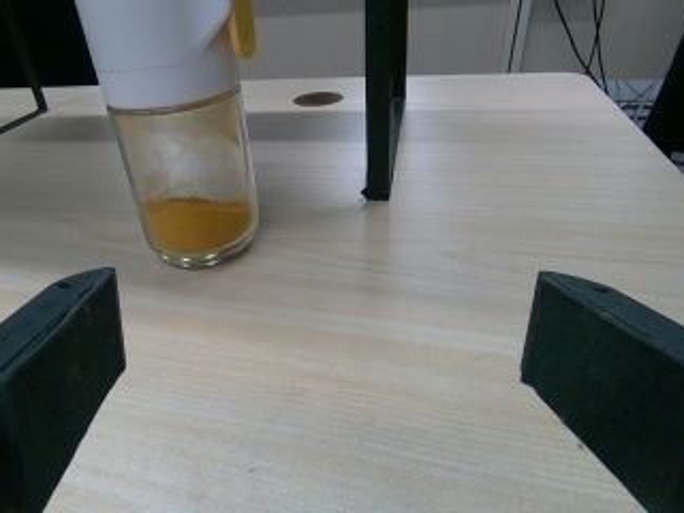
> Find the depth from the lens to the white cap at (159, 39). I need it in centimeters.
18.8 cm.
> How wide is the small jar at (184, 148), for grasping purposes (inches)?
2.4 in.
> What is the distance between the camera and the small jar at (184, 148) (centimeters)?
21.8 cm.
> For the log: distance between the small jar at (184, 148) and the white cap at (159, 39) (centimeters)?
4.8 cm.
